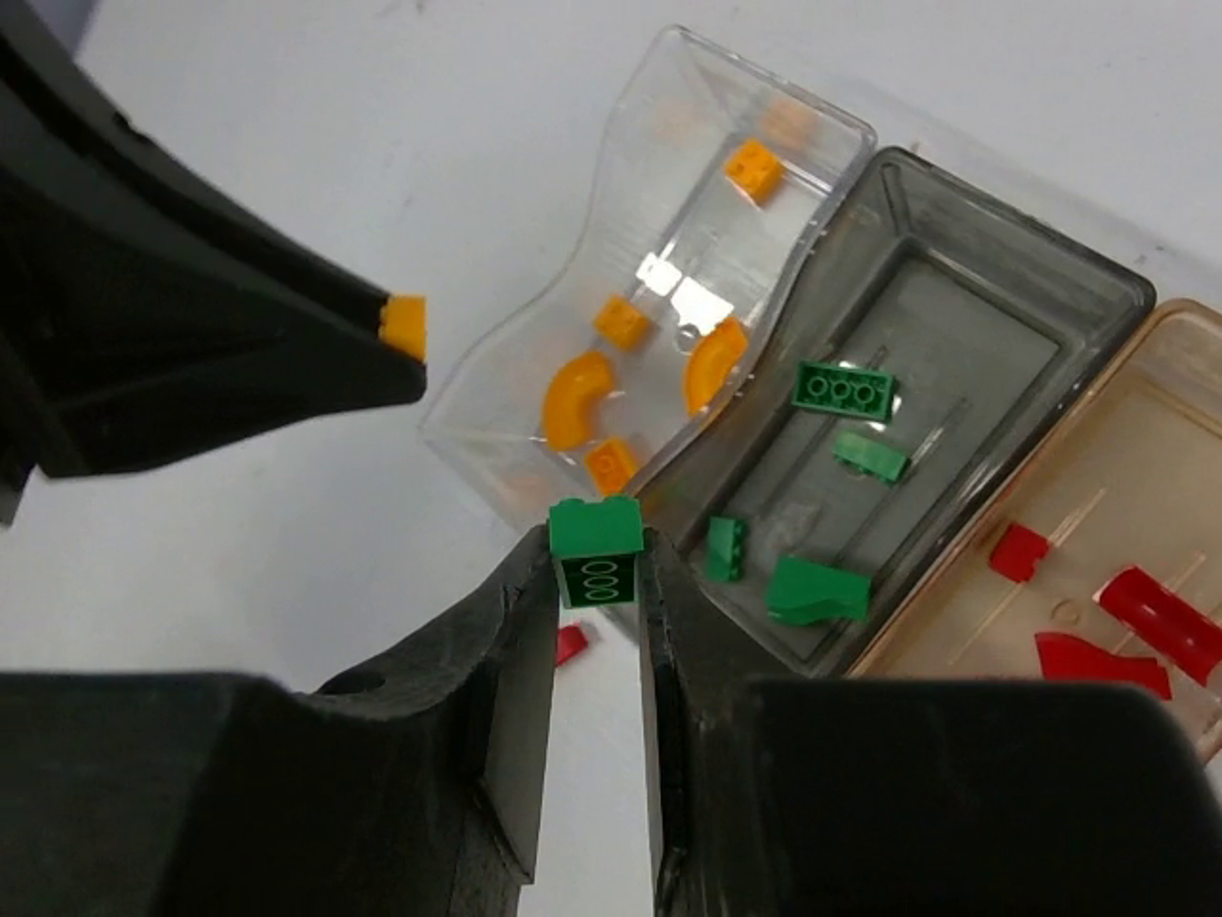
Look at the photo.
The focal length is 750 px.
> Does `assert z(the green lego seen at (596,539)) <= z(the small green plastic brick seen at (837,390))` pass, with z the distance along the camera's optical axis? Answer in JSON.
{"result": "yes"}
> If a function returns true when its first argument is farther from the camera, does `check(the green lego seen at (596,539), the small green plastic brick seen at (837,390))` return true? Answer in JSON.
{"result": "no"}
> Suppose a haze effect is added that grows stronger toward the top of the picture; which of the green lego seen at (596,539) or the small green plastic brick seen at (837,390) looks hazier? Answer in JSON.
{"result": "the small green plastic brick"}
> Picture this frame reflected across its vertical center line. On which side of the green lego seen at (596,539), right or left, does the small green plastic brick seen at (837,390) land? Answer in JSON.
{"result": "left"}
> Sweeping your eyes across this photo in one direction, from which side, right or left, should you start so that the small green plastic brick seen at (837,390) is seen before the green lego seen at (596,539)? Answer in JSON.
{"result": "right"}
